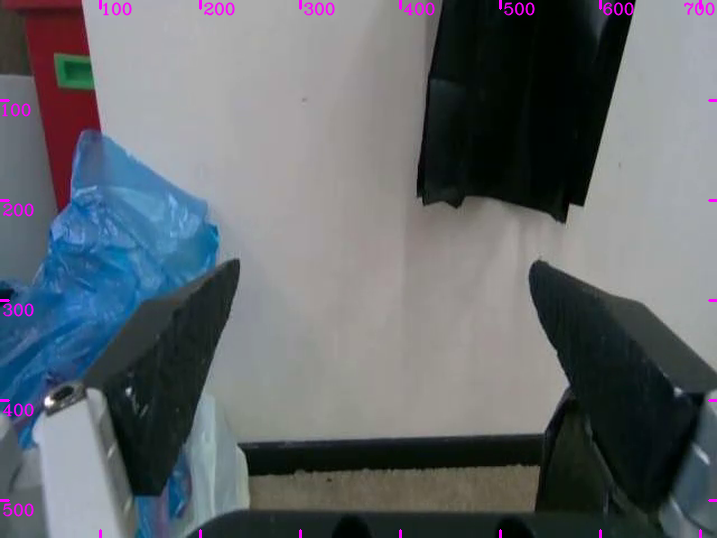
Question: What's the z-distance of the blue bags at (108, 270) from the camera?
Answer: 15.8 inches

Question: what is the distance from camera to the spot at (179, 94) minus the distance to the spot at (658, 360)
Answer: 16.4 inches

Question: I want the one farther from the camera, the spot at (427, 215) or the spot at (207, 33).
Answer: the spot at (427, 215)

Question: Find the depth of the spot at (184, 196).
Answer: 20.0 inches

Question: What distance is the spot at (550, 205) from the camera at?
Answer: 21.6 inches

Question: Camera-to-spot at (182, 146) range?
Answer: 20.2 inches

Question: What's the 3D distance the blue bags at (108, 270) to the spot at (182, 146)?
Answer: 7.0 inches

